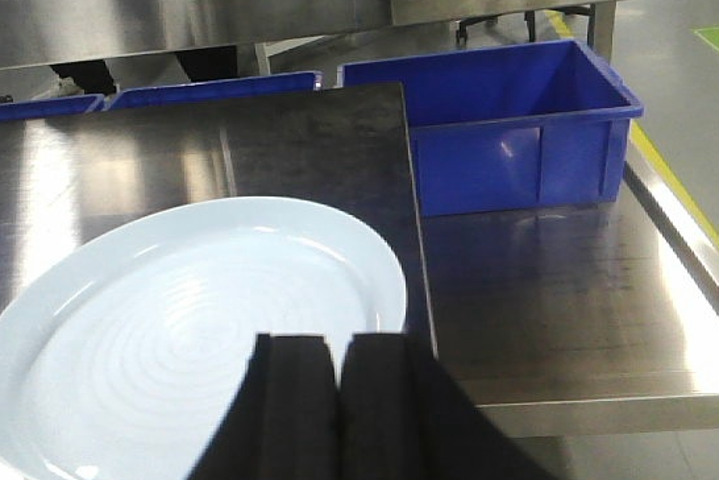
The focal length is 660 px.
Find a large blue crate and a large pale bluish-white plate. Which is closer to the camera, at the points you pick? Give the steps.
Large blue crate: at (520, 125), depth ≈ 103.4 cm
Large pale bluish-white plate: at (107, 375), depth ≈ 29.2 cm
Compare the depths: 29.2 < 103.4
Answer: large pale bluish-white plate
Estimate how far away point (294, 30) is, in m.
0.54
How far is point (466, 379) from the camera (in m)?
0.81
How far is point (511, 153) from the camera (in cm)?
106.9
